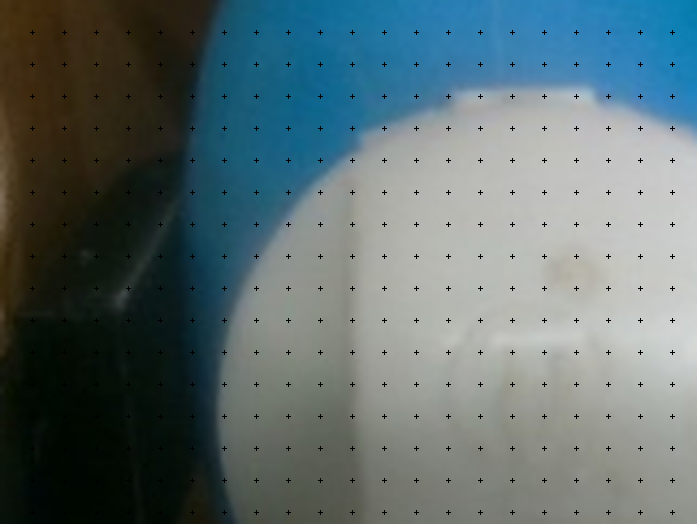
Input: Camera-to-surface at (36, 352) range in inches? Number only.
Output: 2.9
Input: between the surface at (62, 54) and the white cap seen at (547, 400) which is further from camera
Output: surface at (62, 54)
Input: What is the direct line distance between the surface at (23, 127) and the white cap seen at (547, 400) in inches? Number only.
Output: 2.4
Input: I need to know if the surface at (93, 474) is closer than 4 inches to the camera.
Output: yes
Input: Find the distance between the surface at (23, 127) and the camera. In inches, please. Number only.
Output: 3.7
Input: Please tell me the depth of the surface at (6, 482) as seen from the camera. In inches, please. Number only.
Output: 2.5
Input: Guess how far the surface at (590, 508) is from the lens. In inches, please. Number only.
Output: 2.2
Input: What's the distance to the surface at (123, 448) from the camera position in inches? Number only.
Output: 3.0
